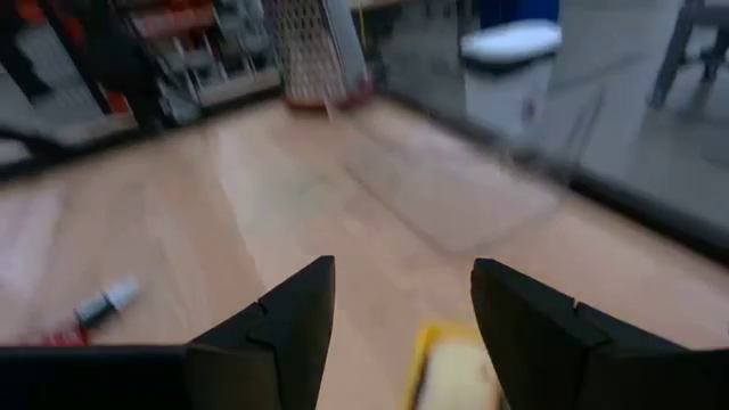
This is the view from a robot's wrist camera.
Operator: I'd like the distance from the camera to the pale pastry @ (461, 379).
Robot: approx. 0.188m
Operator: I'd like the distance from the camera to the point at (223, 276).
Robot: approx. 0.337m
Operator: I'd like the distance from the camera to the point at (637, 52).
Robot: approx. 2.964m
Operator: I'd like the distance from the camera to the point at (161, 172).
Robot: approx. 0.529m
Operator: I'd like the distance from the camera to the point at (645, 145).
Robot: approx. 1.925m
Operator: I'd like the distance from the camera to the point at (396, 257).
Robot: approx. 0.326m
